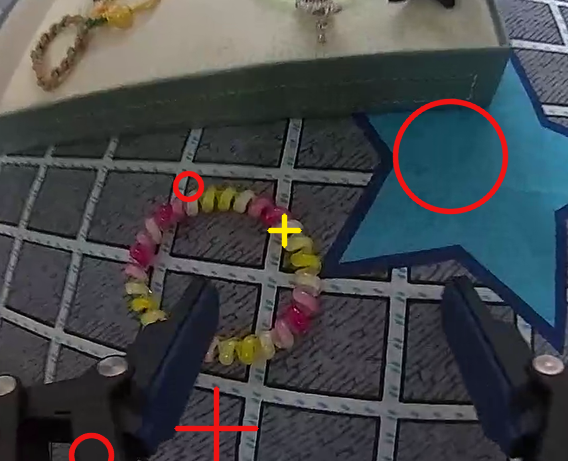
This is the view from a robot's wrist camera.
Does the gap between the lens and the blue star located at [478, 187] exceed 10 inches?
Nope
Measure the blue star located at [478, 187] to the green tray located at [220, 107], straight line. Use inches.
Approximately 4.1 inches
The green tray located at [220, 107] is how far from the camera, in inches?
Approximately 6.0 inches
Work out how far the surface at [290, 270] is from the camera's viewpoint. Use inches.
Approximately 5.5 inches
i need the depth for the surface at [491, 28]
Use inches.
Approximately 5.0 inches
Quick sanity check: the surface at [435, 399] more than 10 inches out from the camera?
Nope
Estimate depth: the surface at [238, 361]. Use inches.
Approximately 5.2 inches
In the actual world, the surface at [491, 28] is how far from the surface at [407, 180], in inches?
Approximately 2.7 inches
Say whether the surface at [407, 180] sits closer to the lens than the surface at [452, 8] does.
Yep
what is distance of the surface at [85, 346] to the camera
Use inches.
Approximately 5.7 inches
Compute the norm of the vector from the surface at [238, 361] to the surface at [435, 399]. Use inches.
Approximately 2.6 inches
